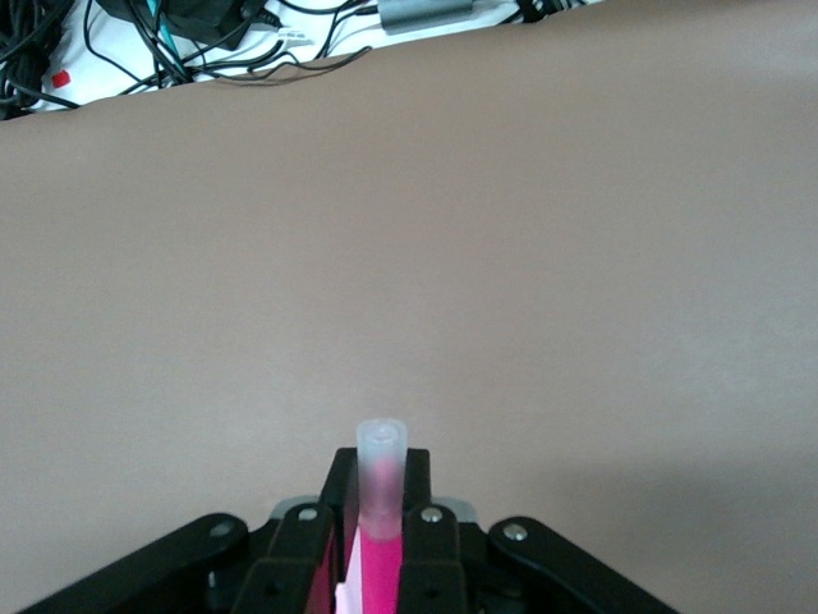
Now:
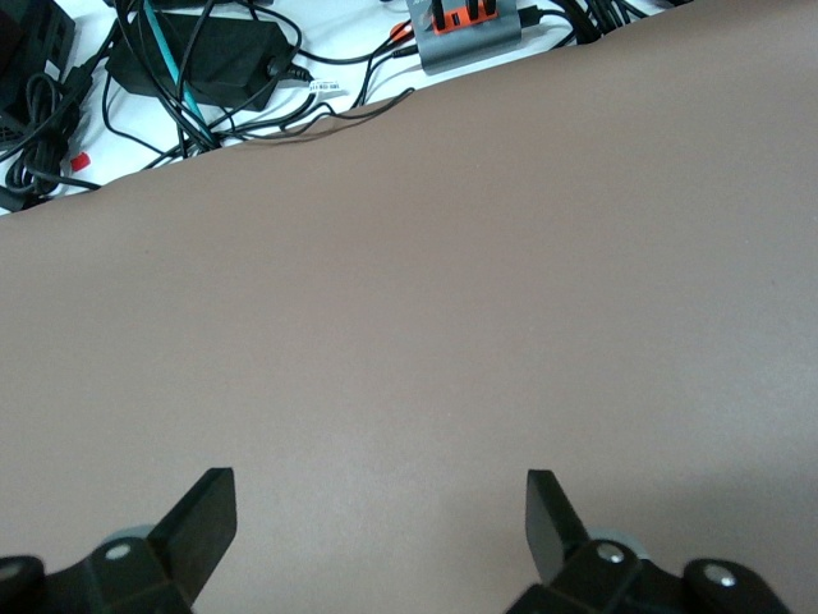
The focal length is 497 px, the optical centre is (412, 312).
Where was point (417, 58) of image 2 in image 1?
[377, 17]
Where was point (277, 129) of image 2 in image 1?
[245, 71]
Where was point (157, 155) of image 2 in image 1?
[134, 82]
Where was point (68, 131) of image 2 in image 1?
[50, 46]
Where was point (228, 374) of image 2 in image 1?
[183, 287]
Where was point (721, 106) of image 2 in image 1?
[632, 97]
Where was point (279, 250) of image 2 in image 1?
[236, 183]
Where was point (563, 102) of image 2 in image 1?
[499, 77]
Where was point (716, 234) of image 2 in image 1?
[603, 210]
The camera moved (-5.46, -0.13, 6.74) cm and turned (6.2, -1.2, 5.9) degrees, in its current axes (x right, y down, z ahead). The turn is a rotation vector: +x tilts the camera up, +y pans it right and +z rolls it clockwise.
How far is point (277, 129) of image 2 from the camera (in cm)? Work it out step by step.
In image 1: (245, 71)
Lens distortion: small
Without the rotation = (245, 71) rotated by (-6.2, 1.2, -5.9) degrees = (243, 152)
Shift in x = 243 - 277 = -34 px
Pixels from centre = 243 - 412 = -169 px
Depth = (focal length * move right - pixels from centre * move ahead) / shift = (497 * (-5.46) - (-169) * 6.74) / (-34) = (-2713.62 - (-1139.06)) / (-34) = -1574.56 / (-34) = 46.3 cm
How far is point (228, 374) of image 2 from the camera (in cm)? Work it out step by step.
In image 1: (183, 287)
Lens distortion: small
Without the rotation = (183, 287) rotated by (-6.2, 1.2, -5.9) degrees = (196, 364)
Shift in x = 196 - 228 = -32 px
Pixels from centre = 196 - 412 = -216 px
Depth = (focal length * move right - pixels from centre * move ahead) / shift = (497 * (-5.46) - (-216) * 6.74) / (-32) = (-2713.62 - (-1455.84)) / (-32) = -1257.78 / (-32) = 39.3 cm
